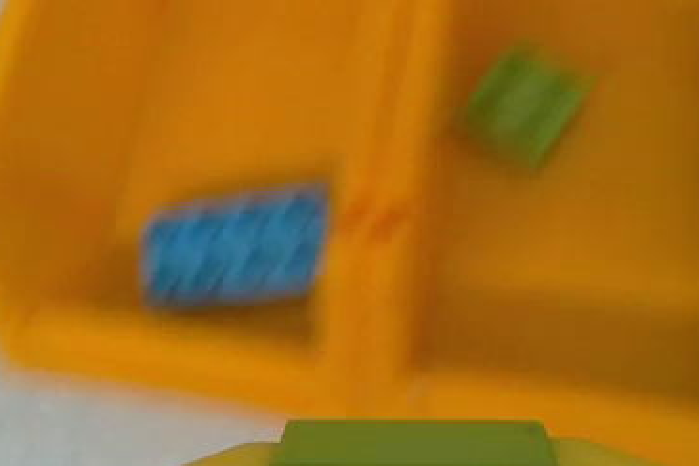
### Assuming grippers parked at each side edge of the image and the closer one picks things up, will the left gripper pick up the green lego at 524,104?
No.

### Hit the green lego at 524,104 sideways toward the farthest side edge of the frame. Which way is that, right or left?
Left.

